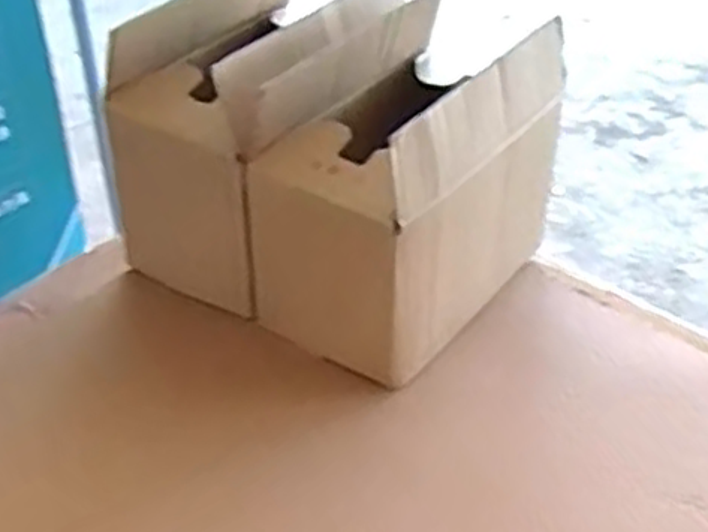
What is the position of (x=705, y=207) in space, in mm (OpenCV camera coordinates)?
(813, -135, 2160)

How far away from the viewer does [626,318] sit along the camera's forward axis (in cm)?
77.7

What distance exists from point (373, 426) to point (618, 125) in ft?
6.064

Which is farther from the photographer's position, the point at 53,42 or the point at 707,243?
the point at 707,243

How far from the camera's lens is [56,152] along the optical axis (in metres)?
1.056

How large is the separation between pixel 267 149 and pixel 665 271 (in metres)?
1.531

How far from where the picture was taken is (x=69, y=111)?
1096 mm

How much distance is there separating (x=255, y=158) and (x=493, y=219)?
18.7cm

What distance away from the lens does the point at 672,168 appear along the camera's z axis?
2266mm

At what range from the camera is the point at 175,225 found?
77.6 centimetres

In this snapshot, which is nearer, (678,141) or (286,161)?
(286,161)

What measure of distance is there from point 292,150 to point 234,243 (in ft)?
0.345

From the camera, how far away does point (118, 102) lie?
0.717m

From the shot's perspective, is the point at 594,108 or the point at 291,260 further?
the point at 594,108

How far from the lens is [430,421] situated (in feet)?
2.346

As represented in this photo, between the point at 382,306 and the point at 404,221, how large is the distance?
0.085 meters

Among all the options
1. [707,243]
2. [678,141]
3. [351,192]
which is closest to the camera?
[351,192]

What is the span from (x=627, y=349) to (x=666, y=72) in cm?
206.1

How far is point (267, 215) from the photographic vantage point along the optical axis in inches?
27.71

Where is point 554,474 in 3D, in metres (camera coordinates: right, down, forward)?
(0.143, 0.149, 0.673)

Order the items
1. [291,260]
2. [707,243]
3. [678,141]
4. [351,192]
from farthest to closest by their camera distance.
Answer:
[678,141] → [707,243] → [291,260] → [351,192]

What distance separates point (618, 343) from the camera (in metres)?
0.747

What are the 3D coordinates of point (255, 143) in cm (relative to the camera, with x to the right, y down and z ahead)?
(-6.9, -8.6, 67.2)
